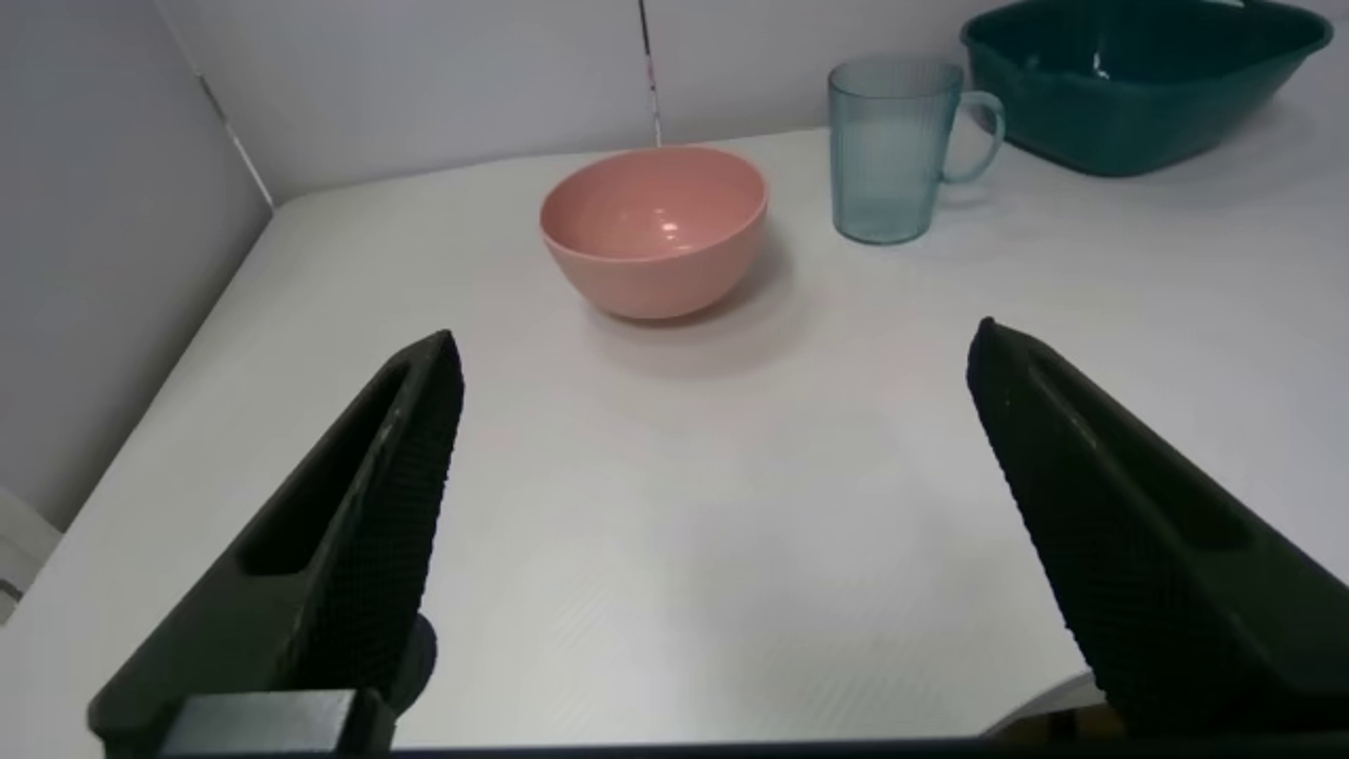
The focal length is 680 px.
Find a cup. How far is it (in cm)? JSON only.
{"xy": [882, 125], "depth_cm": 42.5}
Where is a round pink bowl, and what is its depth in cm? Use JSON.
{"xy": [654, 218], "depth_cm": 49.9}
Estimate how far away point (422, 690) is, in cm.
28.8
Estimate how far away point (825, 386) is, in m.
0.39
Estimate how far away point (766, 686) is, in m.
0.27
